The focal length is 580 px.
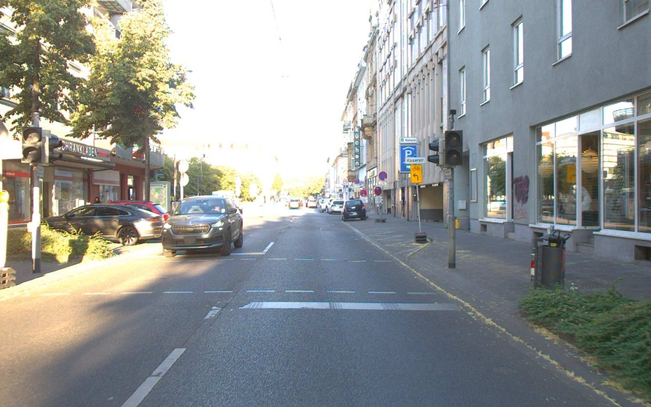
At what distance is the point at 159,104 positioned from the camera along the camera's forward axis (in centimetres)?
2664

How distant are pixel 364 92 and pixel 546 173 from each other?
2050 inches

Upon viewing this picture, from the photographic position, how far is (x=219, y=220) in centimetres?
1647

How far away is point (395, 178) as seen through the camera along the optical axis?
45639 mm

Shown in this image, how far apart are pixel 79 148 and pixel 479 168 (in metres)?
18.5

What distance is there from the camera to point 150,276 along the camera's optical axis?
40.0 ft

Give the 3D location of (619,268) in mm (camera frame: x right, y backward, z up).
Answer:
(5550, -10954, -1167)

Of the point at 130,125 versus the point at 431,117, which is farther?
the point at 431,117

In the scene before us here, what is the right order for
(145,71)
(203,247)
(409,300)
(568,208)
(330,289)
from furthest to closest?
(145,71), (568,208), (203,247), (330,289), (409,300)

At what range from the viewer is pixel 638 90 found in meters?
11.5

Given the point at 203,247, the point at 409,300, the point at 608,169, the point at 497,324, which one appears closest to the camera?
the point at 497,324

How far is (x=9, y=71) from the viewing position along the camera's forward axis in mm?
15439

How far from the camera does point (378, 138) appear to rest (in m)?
55.2

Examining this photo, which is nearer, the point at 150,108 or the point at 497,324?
the point at 497,324

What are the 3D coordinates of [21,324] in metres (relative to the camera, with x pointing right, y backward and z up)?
(-3.86, -7.47, -1.47)

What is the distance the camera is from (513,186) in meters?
19.5

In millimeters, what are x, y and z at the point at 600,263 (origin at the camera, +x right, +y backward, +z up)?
(5590, -11764, -1159)

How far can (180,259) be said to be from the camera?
15.4 meters

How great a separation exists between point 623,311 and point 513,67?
46.6ft

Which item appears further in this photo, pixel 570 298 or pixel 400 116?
pixel 400 116

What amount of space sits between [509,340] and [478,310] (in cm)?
179

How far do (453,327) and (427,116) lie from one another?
26.4 m

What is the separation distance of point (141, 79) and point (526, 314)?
2065 centimetres
